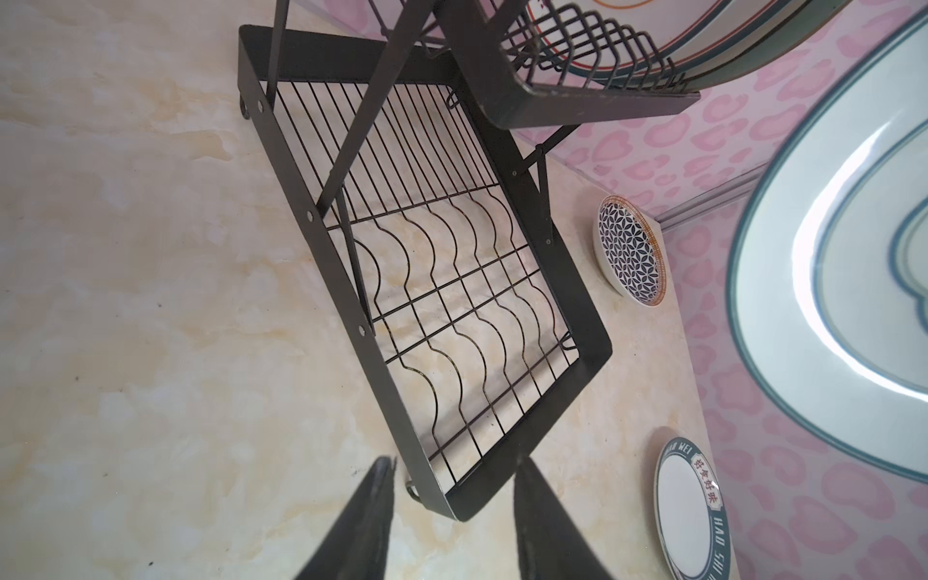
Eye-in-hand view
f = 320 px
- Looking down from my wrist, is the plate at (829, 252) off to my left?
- no
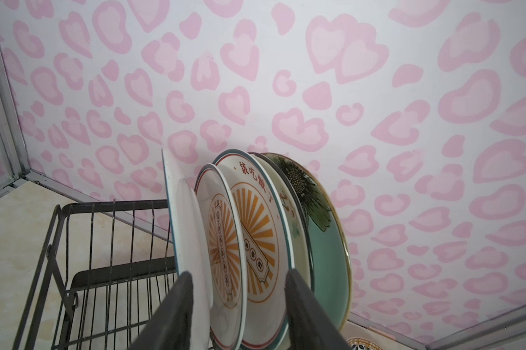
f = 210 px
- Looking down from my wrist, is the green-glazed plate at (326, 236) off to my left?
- no
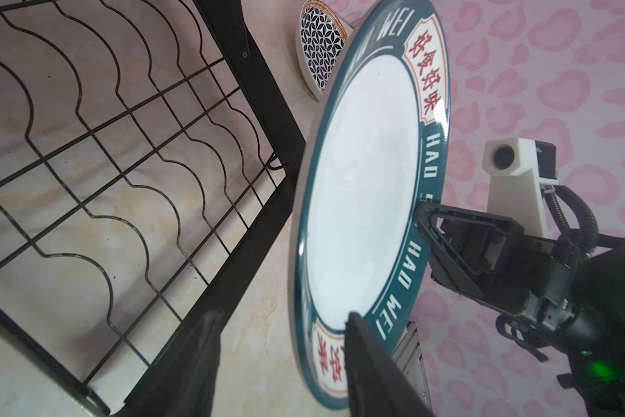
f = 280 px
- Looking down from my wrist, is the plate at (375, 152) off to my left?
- no
